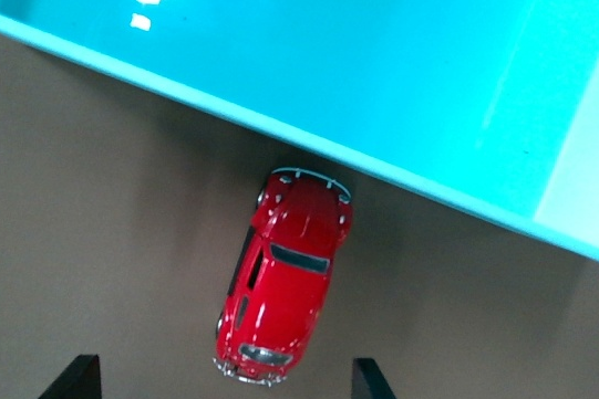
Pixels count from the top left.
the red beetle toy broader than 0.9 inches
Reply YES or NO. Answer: YES
